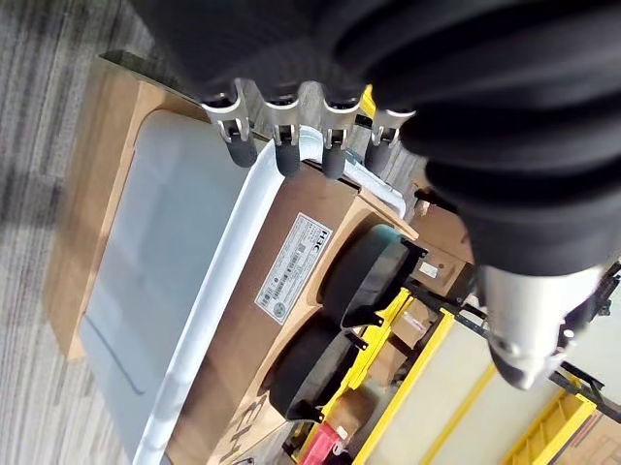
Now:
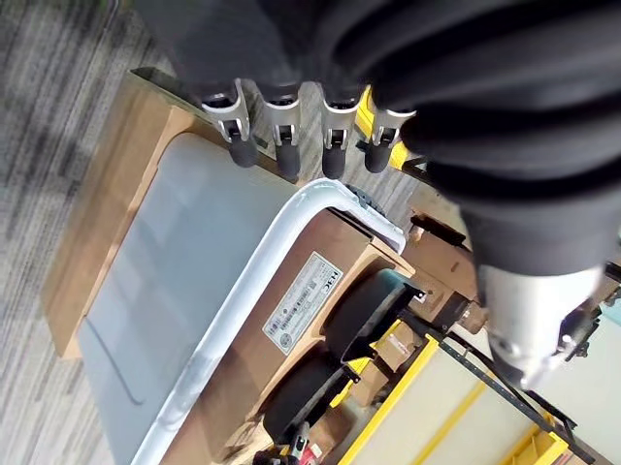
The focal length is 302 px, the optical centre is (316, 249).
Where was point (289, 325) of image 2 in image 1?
[281, 293]
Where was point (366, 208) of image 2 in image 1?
[354, 164]
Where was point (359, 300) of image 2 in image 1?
[352, 260]
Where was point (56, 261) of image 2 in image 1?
[51, 261]
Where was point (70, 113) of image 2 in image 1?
[41, 106]
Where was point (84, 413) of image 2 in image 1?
[105, 413]
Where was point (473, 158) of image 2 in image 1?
on the gripper
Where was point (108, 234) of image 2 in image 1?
[94, 228]
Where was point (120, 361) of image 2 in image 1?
[122, 352]
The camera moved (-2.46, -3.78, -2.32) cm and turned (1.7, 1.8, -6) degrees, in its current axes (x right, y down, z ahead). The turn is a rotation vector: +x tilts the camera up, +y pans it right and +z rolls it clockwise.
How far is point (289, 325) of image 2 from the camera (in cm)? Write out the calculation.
Same point in image 1: (281, 293)
Lens distortion: small
Corrected for the turn = (281, 293) rotated by (-1.7, -1.8, 6) degrees = (266, 298)
Disparity in y = 298 - 325 = -27 px
Pixels from centre = 298 - 249 = 49 px
Depth = (focal length · move down - pixels from centre · move ahead) / disparity = (302 · (-3.78) - 49 · (-2.32)) / (-27) = (-1141.56 - (-113.68)) / (-27) = -1027.88 / (-27) = 38.1 cm
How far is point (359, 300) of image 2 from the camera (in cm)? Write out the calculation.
Same point in image 1: (352, 260)
Lens distortion: small
Corrected for the turn = (352, 260) rotated by (-1.7, -1.8, 6) degrees = (341, 272)
Disparity in y = 272 - 300 = -28 px
Pixels from centre = 272 - 249 = 23 px
Depth = (focal length · move down - pixels from centre · move ahead) / disparity = (302 · (-3.78) - 23 · (-2.32)) / (-28) = (-1141.56 - (-53.36)) / (-28) = -1088.2 / (-28) = 38.9 cm
